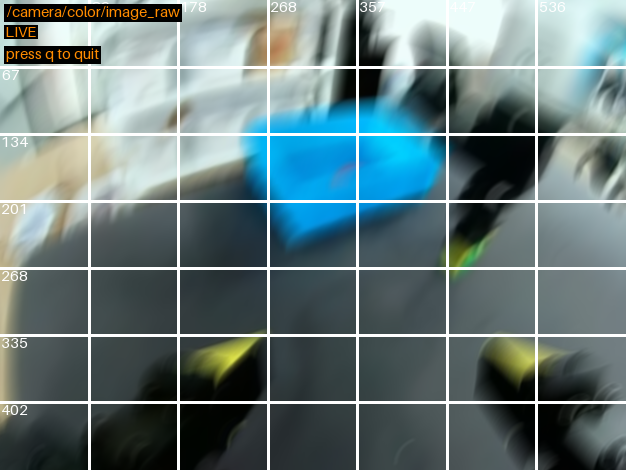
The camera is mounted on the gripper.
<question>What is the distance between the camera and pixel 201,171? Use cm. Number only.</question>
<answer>144.8</answer>
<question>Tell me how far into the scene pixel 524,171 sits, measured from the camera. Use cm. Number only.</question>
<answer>19.1</answer>
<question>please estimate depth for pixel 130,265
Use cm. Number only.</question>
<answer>30.8</answer>
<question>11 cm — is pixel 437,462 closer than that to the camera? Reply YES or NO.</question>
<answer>NO</answer>
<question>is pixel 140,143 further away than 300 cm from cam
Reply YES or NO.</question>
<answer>NO</answer>
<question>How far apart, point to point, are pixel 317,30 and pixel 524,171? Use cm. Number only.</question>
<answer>180.2</answer>
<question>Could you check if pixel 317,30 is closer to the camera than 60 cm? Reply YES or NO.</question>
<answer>NO</answer>
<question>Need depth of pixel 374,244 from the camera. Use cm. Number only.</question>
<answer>34.4</answer>
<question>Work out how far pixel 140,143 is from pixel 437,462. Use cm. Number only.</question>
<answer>154.5</answer>
